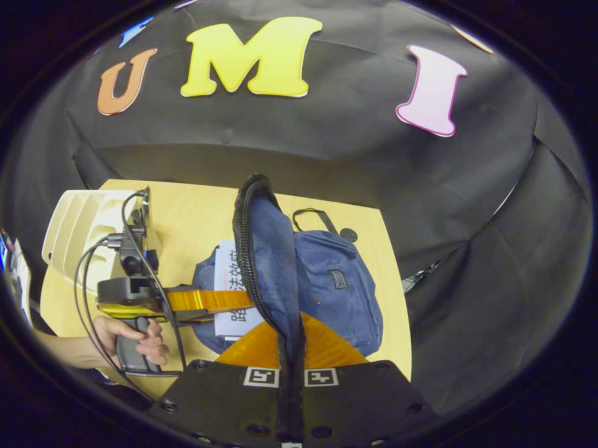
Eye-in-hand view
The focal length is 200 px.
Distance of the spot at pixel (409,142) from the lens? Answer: Estimated at 37.0 centimeters.
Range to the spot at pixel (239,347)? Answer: Somewhere near 8.7 centimeters.
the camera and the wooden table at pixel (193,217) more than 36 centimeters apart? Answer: Yes
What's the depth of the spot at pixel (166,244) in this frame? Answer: 38.3 centimeters from the camera.
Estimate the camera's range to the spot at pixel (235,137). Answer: Roughly 41.7 centimeters from the viewpoint.
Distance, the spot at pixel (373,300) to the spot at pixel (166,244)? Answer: Roughly 45.8 centimeters in a straight line.
